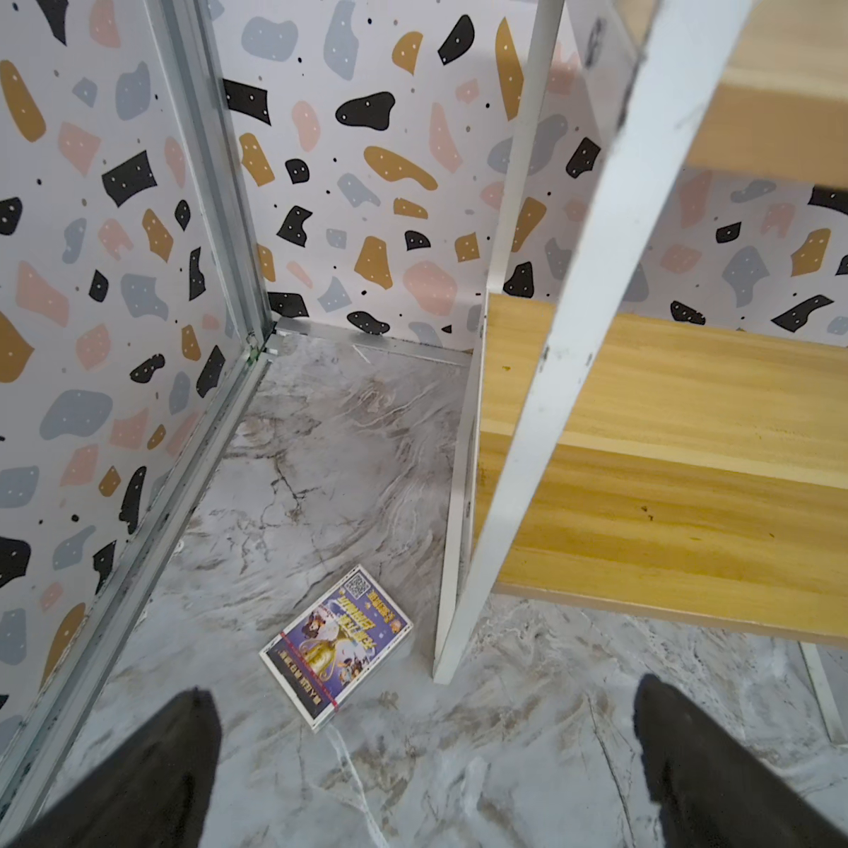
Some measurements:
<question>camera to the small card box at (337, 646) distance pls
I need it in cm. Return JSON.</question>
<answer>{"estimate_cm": 32.1}</answer>
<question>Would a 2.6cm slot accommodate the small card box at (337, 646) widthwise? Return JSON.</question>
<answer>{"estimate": false}</answer>
